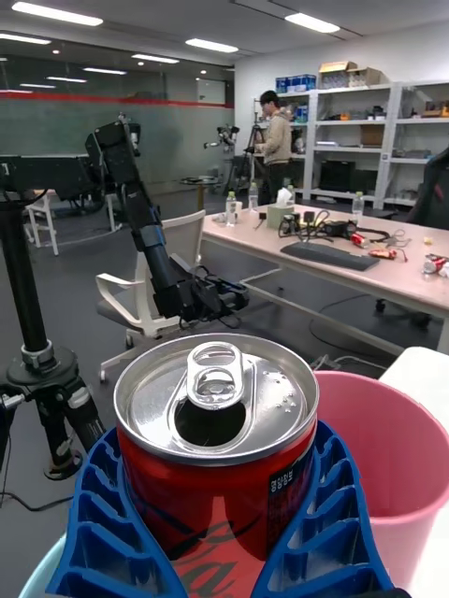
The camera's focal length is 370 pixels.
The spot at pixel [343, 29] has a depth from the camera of 19.2 ft.
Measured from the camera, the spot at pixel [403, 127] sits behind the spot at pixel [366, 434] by 18.9 ft.
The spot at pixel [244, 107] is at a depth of 25.1 ft.
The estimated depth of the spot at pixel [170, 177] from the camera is 24.3 ft.
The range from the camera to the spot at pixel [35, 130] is 20.0 ft.
